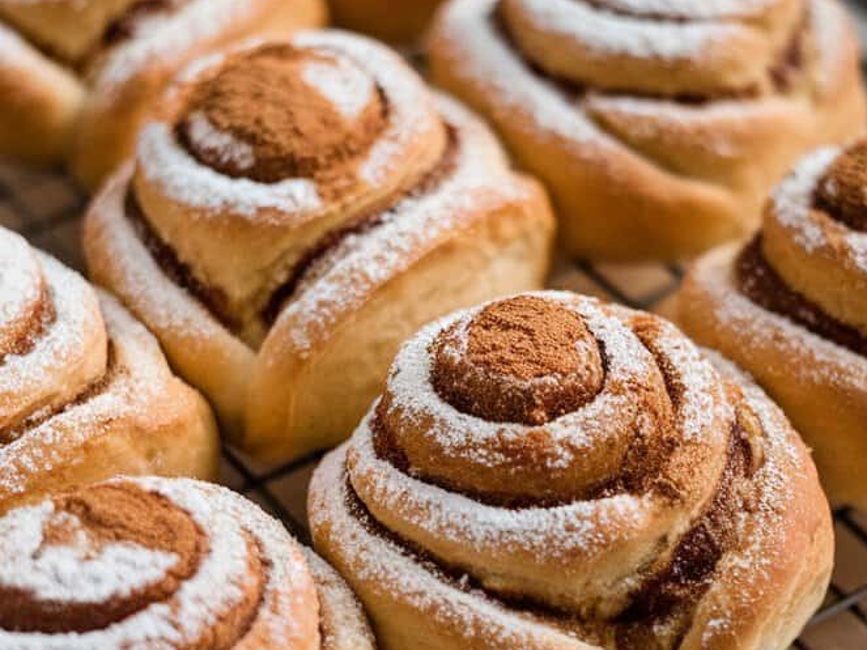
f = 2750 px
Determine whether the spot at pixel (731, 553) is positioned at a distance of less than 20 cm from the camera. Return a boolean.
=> false
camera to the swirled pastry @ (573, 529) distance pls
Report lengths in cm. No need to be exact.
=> around 50 cm
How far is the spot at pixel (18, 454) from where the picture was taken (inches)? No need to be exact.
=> around 21 in
